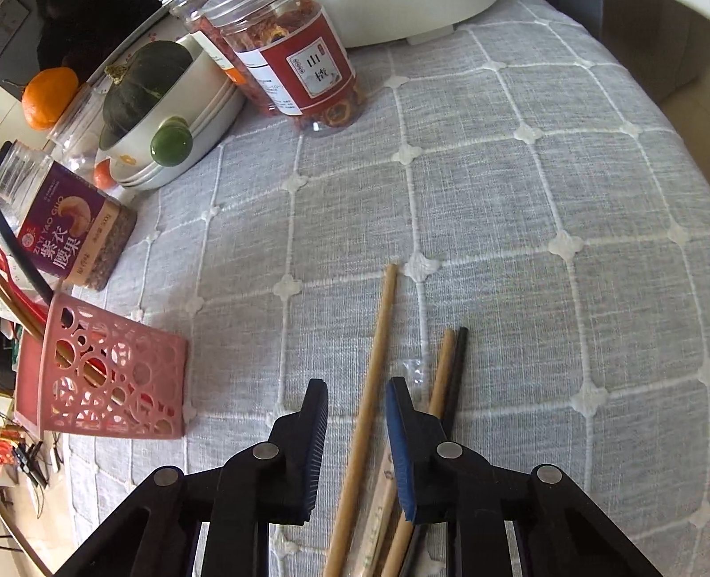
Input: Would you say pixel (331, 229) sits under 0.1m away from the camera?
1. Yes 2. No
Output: 2. No
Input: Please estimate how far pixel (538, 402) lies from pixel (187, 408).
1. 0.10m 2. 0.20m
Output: 2. 0.20m
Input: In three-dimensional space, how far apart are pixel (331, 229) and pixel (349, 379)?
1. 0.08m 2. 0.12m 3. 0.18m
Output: 1. 0.08m
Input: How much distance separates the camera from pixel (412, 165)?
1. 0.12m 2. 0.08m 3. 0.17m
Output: 3. 0.17m
